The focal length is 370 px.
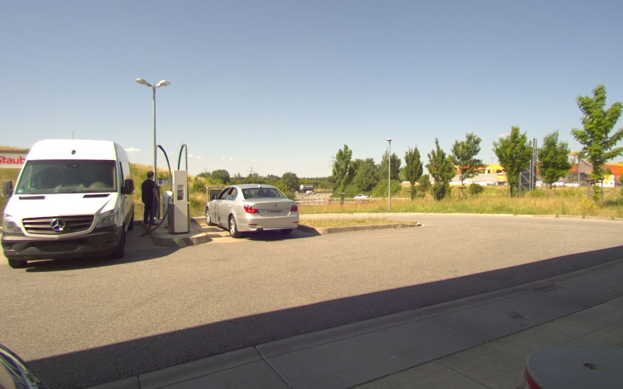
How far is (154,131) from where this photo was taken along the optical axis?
14323 millimetres

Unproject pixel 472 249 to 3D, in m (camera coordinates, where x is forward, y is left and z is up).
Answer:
(8.14, -3.53, -1.17)

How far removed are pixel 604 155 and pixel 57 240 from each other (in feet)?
78.0

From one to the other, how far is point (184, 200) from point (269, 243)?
8.43ft

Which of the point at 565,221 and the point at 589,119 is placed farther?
the point at 589,119

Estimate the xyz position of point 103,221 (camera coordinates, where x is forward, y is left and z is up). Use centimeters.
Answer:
(715, 397, -50)

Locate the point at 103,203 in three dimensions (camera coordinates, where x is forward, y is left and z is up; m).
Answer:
(7.29, 4.04, -0.17)

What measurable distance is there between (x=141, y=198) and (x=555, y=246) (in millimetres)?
11401

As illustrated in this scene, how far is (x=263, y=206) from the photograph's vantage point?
987cm

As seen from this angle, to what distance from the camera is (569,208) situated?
17191 millimetres

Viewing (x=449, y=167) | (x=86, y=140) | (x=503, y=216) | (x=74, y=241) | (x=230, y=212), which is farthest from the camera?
(x=449, y=167)

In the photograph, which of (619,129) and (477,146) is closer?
(619,129)

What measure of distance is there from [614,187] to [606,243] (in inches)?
967

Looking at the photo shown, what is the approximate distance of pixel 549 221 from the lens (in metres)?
15.0

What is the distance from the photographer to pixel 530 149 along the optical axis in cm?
2581

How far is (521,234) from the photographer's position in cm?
1046

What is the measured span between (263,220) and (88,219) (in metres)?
4.06

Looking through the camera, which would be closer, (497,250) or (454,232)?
(497,250)

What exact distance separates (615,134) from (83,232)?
23380mm

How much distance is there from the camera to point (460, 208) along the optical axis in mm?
23027

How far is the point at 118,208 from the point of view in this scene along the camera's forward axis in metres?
7.64

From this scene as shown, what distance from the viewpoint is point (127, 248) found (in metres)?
8.85

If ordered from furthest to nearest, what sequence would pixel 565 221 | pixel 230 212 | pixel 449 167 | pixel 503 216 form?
pixel 449 167, pixel 503 216, pixel 565 221, pixel 230 212
